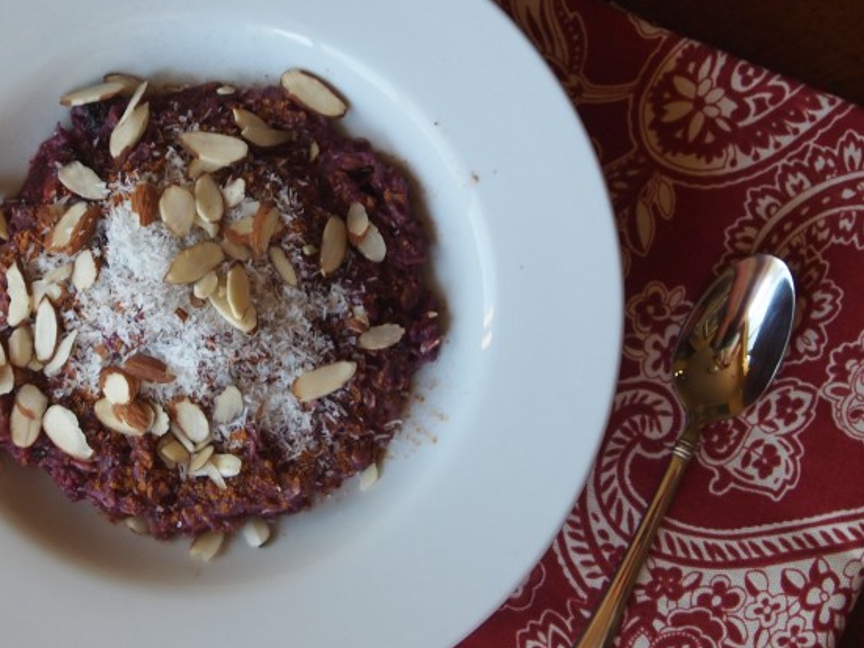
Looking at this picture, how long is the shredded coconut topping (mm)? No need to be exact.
84
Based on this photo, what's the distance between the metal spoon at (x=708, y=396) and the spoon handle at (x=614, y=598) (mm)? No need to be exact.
66
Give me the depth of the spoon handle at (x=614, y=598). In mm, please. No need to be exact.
511
